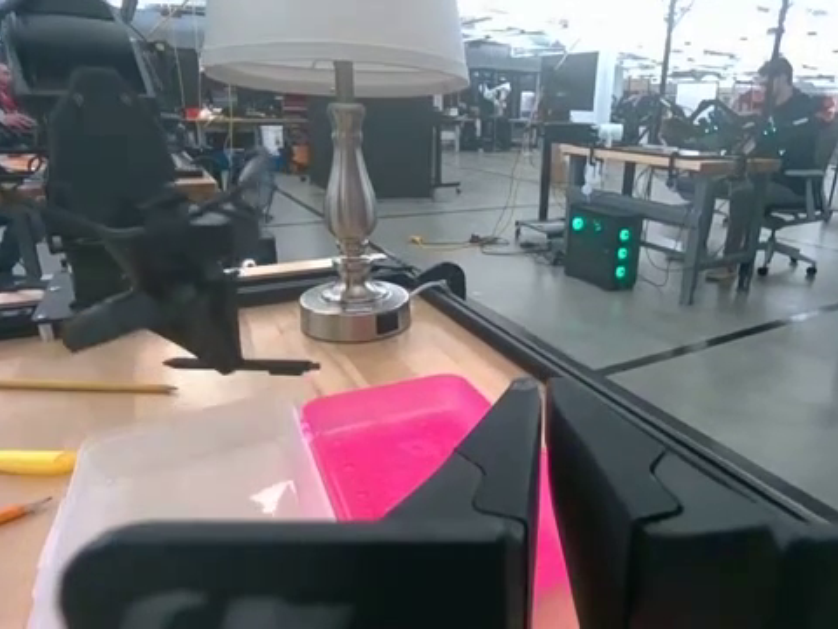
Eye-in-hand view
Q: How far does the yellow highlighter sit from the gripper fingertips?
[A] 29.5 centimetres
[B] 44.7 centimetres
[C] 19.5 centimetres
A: B
